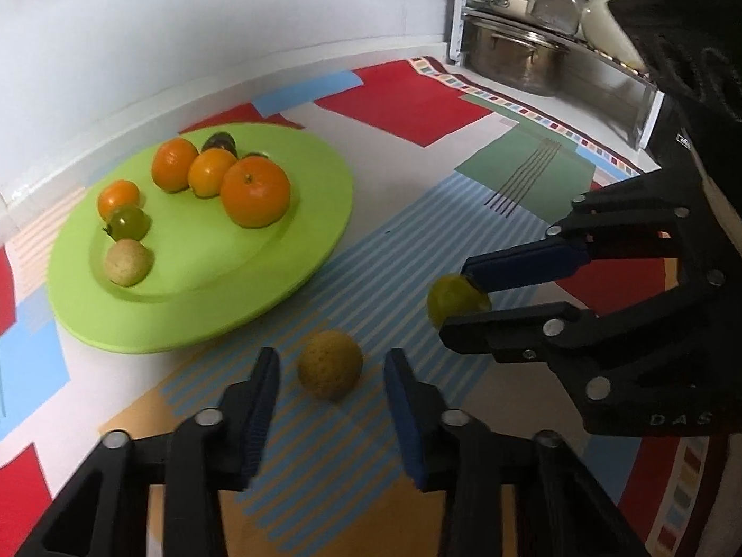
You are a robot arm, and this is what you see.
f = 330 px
Which way, left or right, would the green fruit at (451, 295) travel in the picture if someone kicked it straight at the tan fruit at (330, 360)?
Answer:
Left
From the camera's view, which side of the green fruit at (451, 295) should I push, left or right, to slide it away from the tan fruit at (330, 360)?
Answer:
Left
If you read the photo like a line of English text, does the lime-green plate at (216, 274) come after or before the middle?
Answer:
Before
